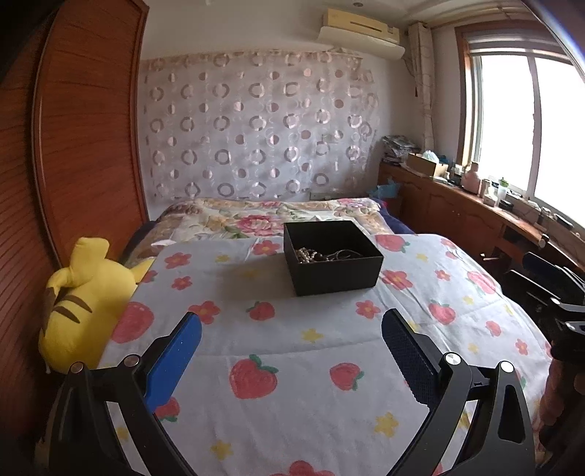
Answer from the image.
> Tell me how far it is between the spot at (380, 110) and the spot at (383, 110). I need it in m. Answer in JSON.
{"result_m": 0.04}
> Compute the depth of the spot at (312, 192) in camera coordinates. I need it in m. Answer in JSON.
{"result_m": 2.23}
> The spot at (125, 161): more than 1.4 metres from the lens or not? Answer in JSON.
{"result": false}
> Work out how much farther the spot at (380, 110) lies from the camera than the spot at (175, 110) does. I need it in m. Answer in JSON.
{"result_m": 0.31}
> Is the distance from the camera to the spot at (383, 110) greater than the distance to the spot at (219, 361)? Answer in JSON.
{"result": true}
> How far from the camera would you say the spot at (168, 196) is? I need it in m. Answer in JSON.
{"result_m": 1.95}
> Estimate, in the real 3D scene, the distance from the spot at (312, 192) to the spot at (168, 196). I need it in m. Answer in JSON.
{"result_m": 1.46}
